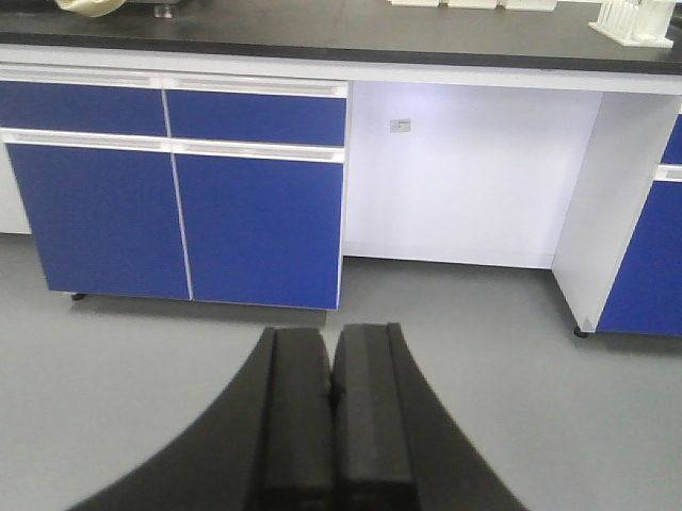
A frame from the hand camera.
Depth to the point at (x=34, y=299), please. Roughly is fine. Say it as you would aloud.
one hundred forty-eight centimetres

How far is it from the point at (x=34, y=299) over to the point at (x=669, y=382)? Roughly is fine. Say it as you would aloud.
one hundred sixty-seven centimetres

Camera-to-point at (x=547, y=102) range? Roughly is fine. Say it as you would aloud.
one hundred thirty-nine centimetres

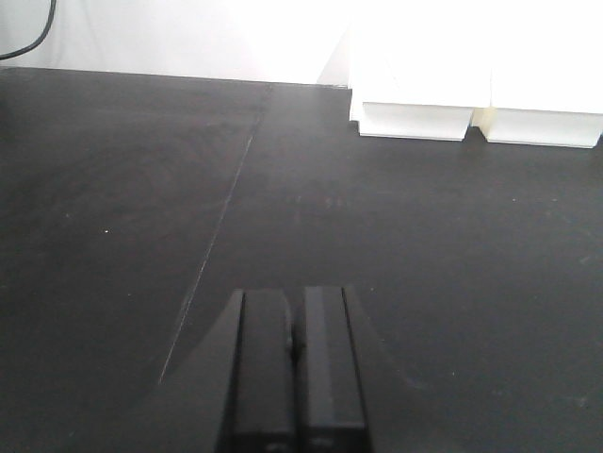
Depth to the point at (x=143, y=383), please. Roughly is fine. Say it as you would aloud.
twenty-eight centimetres

How far is it from the point at (x=478, y=134) over to the point at (x=490, y=272)? Roughly is fine. Say it as you would aloud.
twenty-eight centimetres

Camera-to-point at (x=478, y=134) range? Roughly is fine. Say it as you would aloud.
sixty centimetres

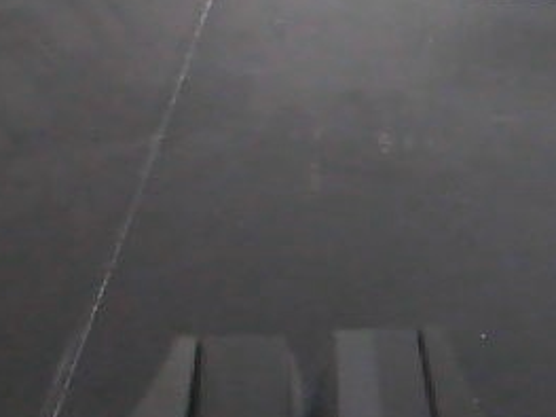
Depth to the point at (x=347, y=193), please. Roughly is fine. Say it as you would aloud.
forty-two centimetres

How far is it from the point at (x=43, y=295) over to the point at (x=258, y=329)? Roughly is fine. Say it as you would aloud.
eight centimetres

Camera-to-point at (x=275, y=272) range? Roughly is fine. Say it as you would aloud.
thirty-eight centimetres

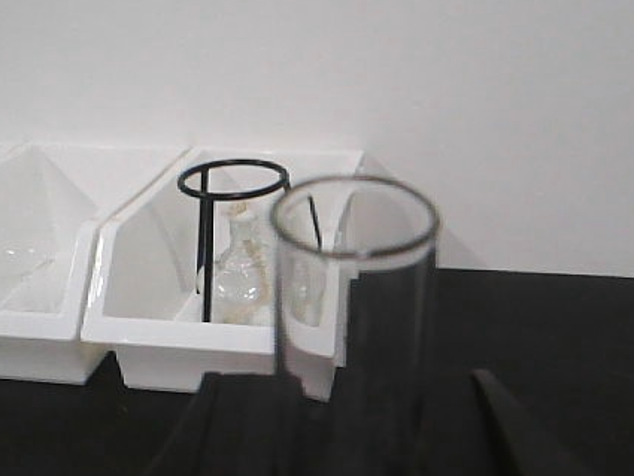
Depth to the point at (x=26, y=138), please. Roughly is fine. Say it as you would aloud.
seventy centimetres

How far is it from the point at (x=212, y=423) over to the point at (x=509, y=227)? Roughly is fine. Say it as you would aloud.
fifty-eight centimetres

Camera-to-point at (x=509, y=227) range? Roughly is fine. Say it as you would aloud.
sixty-five centimetres

